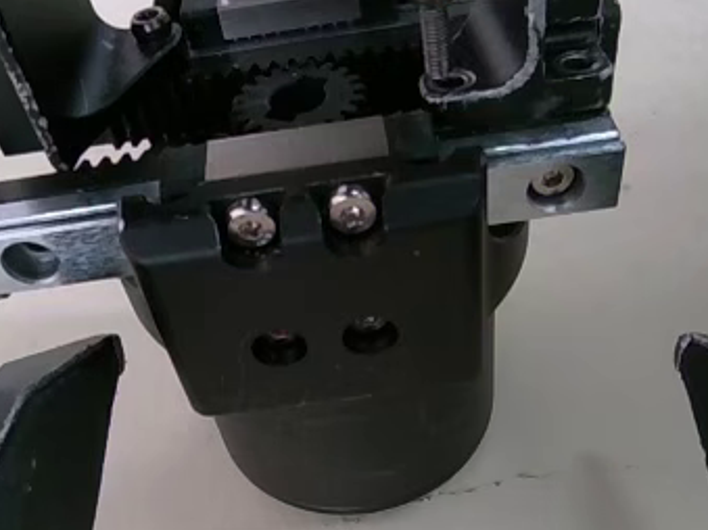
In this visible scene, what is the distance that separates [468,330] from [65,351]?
0.145 ft

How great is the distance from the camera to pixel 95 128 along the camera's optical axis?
0.302 ft

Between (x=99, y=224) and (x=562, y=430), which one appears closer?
(x=99, y=224)

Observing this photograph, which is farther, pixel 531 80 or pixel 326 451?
pixel 326 451

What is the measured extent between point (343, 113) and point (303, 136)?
0.044ft

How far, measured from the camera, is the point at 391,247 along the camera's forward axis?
0.079 metres

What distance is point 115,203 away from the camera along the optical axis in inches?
3.40

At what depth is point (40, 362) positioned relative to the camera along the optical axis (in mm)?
86

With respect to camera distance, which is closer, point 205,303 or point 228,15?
point 205,303

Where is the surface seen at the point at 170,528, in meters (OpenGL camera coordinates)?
(-0.028, -0.040, -0.123)

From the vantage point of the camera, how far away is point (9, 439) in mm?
70

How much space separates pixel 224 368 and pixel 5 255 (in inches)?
1.04

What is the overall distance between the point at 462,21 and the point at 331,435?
0.053 meters

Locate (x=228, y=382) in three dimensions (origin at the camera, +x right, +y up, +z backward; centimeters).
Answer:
(-1.4, -1.3, -9.0)

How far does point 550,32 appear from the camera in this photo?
82mm

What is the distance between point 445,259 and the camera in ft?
0.264

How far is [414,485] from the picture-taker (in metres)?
0.118

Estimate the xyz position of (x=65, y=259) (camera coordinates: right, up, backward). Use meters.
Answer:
(-0.031, 0.001, -0.088)

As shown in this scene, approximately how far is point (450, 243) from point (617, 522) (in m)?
0.062

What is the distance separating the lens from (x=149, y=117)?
0.101 metres
